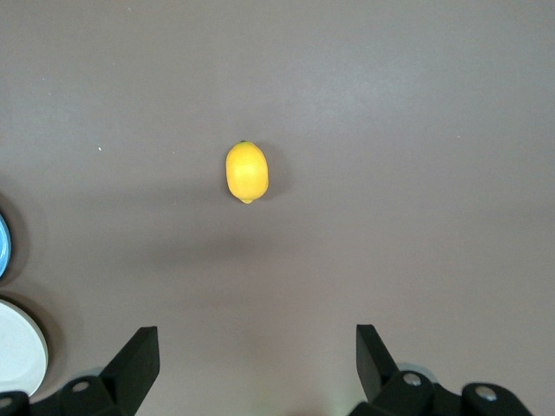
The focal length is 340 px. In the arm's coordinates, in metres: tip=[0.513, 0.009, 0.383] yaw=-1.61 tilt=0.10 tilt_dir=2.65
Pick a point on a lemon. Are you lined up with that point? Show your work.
Lemon: pixel (245, 162)
Going straight down, the gripper lands at: (281, 196)
Offset right in the image ≈ -0.048 m
Offset up in the image ≈ 0.059 m
Image right, in the arm's axes = (cos(yaw), sin(yaw)) = (cos(-1.61), sin(-1.61)) = (-0.039, -0.999)
Image up, in the arm's axes = (-sin(yaw), cos(yaw)) = (0.999, -0.039)
Move = offset right · image right + offset up · image up = -0.048 · (-0.039, -0.999) + 0.059 · (0.999, -0.039) = (0.061, 0.046) m
Target = tip + move = (0.513, 0.009) + (0.061, 0.046) = (0.574, 0.055) m
Length of the move = √(0.061² + 0.046²) = 0.076 m
Lined up (within 0.02 m)? 0.076 ≥ 0.02, so no
